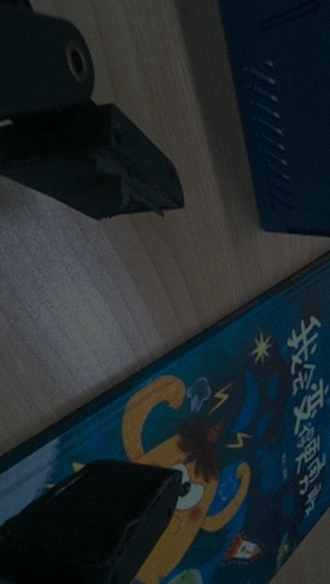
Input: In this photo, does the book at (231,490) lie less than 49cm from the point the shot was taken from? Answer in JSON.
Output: {"estimate": true}
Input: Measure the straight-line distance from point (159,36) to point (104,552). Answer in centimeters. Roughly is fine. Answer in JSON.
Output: {"estimate_cm": 16}
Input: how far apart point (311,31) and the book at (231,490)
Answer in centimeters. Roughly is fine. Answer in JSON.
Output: {"estimate_cm": 22}
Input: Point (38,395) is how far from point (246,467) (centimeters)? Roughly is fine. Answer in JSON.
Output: {"estimate_cm": 14}
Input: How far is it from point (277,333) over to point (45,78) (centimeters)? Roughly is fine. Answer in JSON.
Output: {"estimate_cm": 18}
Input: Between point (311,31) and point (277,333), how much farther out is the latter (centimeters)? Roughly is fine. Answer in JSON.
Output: {"estimate_cm": 8}
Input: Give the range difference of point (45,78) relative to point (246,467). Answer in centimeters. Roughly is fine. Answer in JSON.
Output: {"estimate_cm": -16}
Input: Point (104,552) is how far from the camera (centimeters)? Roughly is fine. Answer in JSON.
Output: {"estimate_cm": 7}
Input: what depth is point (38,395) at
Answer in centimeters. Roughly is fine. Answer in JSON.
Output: {"estimate_cm": 14}
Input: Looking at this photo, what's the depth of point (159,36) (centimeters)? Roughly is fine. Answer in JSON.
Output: {"estimate_cm": 15}
